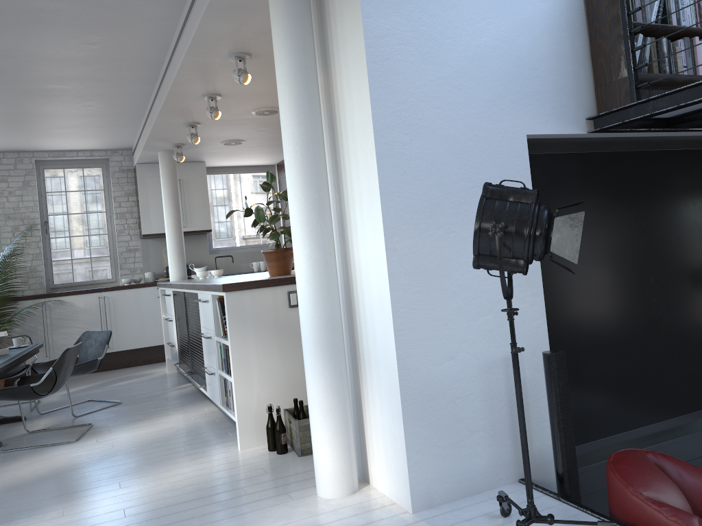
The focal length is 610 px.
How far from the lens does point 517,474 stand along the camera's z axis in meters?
3.30

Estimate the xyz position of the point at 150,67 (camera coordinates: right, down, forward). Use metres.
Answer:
(-1.93, -1.65, 5.86)

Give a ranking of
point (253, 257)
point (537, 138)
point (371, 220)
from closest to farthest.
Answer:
point (371, 220) < point (537, 138) < point (253, 257)

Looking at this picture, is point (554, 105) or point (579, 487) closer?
point (579, 487)

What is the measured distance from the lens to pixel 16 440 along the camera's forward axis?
5.29 meters

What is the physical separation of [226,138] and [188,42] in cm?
347

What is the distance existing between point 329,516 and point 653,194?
9.42ft

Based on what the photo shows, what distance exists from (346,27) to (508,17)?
37.6 inches

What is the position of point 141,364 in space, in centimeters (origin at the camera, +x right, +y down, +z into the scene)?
(-308, 184, 892)

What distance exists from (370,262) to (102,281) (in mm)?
7271

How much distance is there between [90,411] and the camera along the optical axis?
239 inches

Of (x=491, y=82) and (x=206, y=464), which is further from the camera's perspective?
(x=206, y=464)

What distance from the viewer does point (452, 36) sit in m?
3.31

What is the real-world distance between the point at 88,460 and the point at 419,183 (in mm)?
3267

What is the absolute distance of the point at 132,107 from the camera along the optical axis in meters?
7.17

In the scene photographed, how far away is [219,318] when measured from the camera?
16.0ft

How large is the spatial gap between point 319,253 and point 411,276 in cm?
56

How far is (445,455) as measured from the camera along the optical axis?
10.3 feet

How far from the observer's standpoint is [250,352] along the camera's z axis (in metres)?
4.43

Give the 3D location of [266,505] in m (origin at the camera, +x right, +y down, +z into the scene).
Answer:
(-0.46, 1.46, 3.32)

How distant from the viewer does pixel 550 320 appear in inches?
142

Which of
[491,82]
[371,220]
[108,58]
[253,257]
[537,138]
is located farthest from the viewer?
[253,257]

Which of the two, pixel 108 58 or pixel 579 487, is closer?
pixel 579 487
